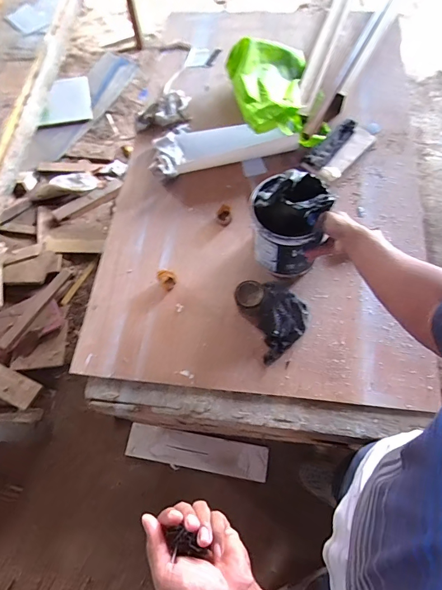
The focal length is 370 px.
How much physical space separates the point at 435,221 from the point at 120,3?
2191 mm

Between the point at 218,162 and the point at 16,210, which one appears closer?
the point at 218,162

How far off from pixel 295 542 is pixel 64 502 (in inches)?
33.89

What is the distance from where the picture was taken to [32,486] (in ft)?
4.630

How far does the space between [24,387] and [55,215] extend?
32.42 inches

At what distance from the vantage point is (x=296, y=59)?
1.174 m

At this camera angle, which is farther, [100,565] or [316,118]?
[100,565]

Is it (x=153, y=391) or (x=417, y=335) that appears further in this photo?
(x=153, y=391)

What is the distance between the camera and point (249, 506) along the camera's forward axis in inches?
52.39

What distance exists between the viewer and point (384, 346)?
84.6 centimetres

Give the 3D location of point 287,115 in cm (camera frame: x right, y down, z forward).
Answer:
(18.8, -51.0, 104.7)

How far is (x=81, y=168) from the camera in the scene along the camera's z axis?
1.895 meters

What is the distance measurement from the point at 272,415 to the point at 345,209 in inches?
22.32

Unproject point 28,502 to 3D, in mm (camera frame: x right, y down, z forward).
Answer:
(-731, 786, 1397)

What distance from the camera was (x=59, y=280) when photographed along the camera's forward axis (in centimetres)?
159.1

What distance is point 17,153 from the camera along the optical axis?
1.132 m

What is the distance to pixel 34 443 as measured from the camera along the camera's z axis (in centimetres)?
143.4

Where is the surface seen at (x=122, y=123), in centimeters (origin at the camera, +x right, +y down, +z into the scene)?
(-53.7, -93.4, 201.4)

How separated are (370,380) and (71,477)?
1214 mm

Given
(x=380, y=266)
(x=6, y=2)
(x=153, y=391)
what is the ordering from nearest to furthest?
1. (x=380, y=266)
2. (x=153, y=391)
3. (x=6, y=2)

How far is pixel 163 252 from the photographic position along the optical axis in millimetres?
973

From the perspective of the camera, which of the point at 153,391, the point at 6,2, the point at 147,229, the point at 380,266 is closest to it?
the point at 380,266

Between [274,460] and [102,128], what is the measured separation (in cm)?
183.7
